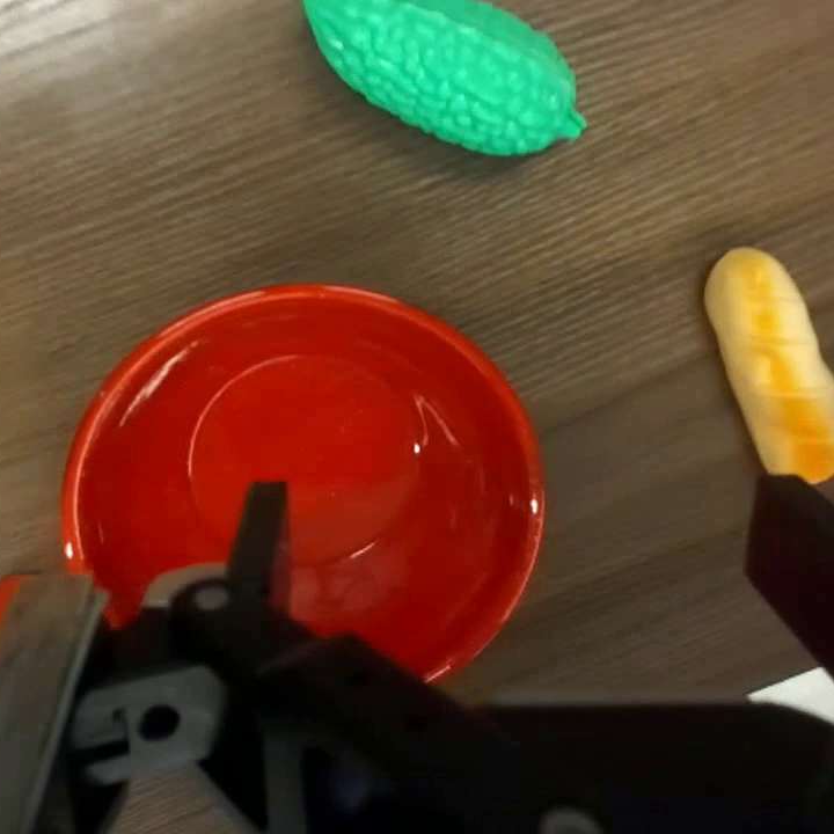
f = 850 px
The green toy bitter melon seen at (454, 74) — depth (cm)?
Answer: 26.1 centimeters from the camera.
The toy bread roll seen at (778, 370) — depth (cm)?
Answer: The camera is 32.1 centimeters from the toy bread roll seen at (778, 370).
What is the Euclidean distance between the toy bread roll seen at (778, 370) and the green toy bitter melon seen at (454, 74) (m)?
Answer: Straight line: 0.166 meters.
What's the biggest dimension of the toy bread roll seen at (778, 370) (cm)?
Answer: Estimated 10.1 centimeters.
